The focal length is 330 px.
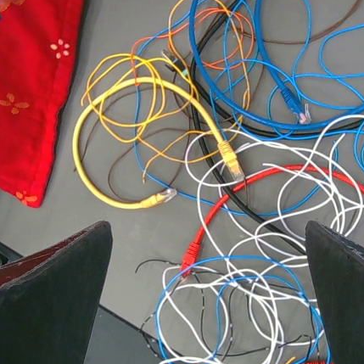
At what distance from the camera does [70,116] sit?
44.9cm

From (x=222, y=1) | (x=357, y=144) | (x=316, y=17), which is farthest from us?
(x=222, y=1)

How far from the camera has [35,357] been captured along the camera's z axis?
0.09m

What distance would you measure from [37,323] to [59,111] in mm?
403

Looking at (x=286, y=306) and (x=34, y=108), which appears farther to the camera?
(x=34, y=108)

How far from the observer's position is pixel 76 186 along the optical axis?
43.6cm

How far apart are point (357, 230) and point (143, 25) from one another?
0.34m

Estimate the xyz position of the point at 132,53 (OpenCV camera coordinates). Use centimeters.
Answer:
(-6.0, -15.8, 41.7)

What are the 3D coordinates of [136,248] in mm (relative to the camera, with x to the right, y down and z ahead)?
(-52, 77, 395)

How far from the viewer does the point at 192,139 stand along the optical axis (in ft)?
1.24

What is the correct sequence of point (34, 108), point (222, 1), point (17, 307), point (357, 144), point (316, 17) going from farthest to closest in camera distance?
point (34, 108) → point (222, 1) → point (316, 17) → point (357, 144) → point (17, 307)

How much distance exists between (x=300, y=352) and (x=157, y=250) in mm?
183

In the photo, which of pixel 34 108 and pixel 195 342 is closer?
pixel 195 342

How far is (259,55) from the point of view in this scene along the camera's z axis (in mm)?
360

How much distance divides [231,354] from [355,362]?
0.28m

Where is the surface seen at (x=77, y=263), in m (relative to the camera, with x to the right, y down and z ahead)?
(-0.034, 0.027, 0.113)

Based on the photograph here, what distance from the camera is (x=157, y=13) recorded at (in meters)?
0.41

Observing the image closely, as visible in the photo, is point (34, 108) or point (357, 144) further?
point (34, 108)

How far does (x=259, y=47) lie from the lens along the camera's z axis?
35.1 cm

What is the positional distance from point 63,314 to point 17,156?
38.6 centimetres

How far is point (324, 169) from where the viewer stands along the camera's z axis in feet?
1.03

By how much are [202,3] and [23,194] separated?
0.33 metres

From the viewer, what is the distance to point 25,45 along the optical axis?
415 mm
